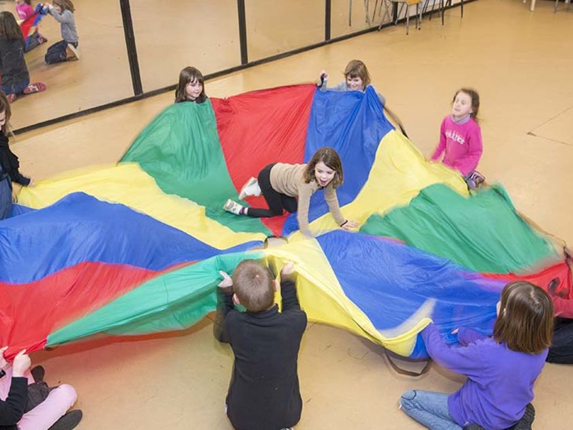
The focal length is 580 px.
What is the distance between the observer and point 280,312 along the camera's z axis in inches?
79.1

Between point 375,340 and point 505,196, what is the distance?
110 centimetres

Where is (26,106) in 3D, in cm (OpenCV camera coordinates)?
(-230, -96, 511)

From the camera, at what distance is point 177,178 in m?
3.36

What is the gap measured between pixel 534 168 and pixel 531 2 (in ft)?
17.8

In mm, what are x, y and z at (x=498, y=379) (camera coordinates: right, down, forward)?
(713, 555, 1992)

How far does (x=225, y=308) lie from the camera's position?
2205mm

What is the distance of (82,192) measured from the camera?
291cm

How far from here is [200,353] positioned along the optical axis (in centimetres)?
258

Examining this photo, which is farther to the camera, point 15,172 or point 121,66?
point 121,66

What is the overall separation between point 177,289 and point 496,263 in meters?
1.38

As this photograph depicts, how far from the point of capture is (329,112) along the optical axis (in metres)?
3.55

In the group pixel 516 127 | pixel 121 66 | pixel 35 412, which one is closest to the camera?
pixel 35 412

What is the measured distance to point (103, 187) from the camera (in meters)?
3.05

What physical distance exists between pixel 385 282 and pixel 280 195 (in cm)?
90

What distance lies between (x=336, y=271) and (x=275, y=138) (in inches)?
51.7

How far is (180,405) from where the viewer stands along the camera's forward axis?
7.66ft

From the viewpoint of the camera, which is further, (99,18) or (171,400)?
(99,18)

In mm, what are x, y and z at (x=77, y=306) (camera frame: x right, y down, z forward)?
(-826, 362, 2282)

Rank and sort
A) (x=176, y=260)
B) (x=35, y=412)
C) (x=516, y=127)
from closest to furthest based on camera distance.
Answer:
1. (x=35, y=412)
2. (x=176, y=260)
3. (x=516, y=127)

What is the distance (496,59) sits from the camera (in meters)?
6.24

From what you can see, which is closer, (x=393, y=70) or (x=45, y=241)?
(x=45, y=241)

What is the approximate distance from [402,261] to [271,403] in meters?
0.88
